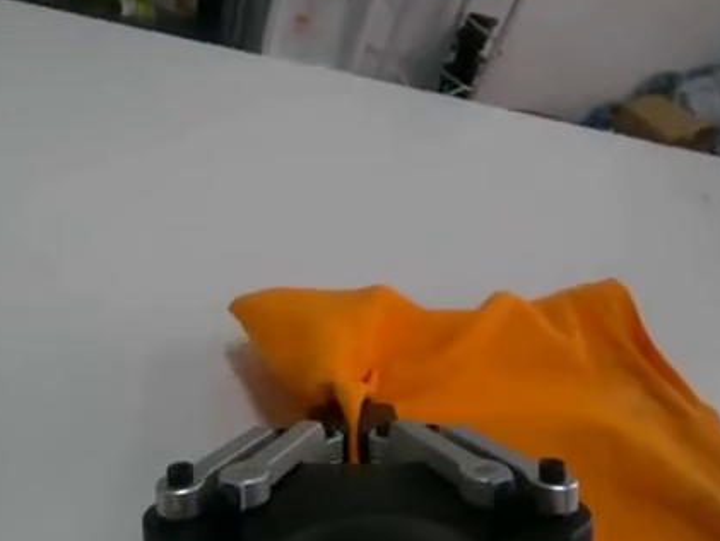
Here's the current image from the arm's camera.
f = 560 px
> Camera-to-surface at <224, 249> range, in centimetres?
33.3 cm
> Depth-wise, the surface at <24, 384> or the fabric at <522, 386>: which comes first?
the surface at <24, 384>
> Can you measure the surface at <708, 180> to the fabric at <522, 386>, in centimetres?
63.3 cm
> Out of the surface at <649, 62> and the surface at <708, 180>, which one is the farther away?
the surface at <649, 62>
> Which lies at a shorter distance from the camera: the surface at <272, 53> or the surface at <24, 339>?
the surface at <24, 339>
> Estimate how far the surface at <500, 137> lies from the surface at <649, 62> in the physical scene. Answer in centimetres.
219.1 cm
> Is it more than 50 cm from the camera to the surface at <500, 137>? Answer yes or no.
yes
